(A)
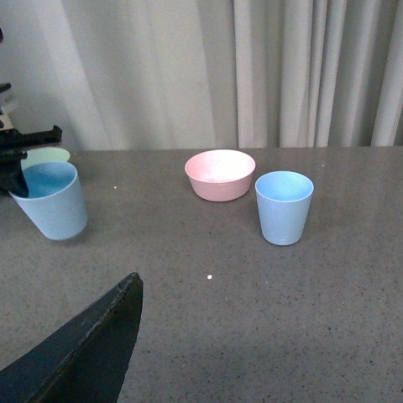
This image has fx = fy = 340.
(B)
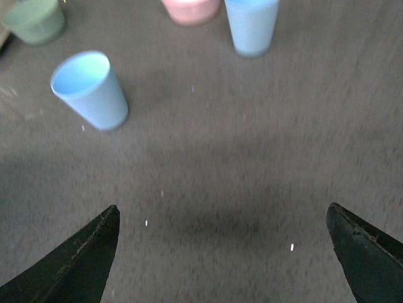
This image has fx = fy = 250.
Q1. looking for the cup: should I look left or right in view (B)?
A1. Left

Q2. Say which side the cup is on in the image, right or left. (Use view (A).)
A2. Right

